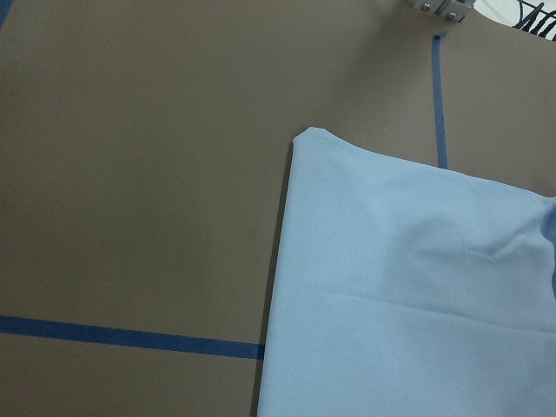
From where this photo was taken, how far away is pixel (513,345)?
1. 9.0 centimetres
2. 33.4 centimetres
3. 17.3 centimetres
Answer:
2. 33.4 centimetres
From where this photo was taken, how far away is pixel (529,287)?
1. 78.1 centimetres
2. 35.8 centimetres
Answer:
2. 35.8 centimetres
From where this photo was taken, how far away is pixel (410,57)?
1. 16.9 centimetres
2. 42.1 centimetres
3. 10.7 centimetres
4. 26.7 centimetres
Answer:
2. 42.1 centimetres
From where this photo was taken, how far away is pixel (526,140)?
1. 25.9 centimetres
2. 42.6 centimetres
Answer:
2. 42.6 centimetres
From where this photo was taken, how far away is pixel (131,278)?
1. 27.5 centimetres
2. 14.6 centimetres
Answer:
1. 27.5 centimetres
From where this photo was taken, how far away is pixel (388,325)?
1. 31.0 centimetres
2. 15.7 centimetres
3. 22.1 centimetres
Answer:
1. 31.0 centimetres
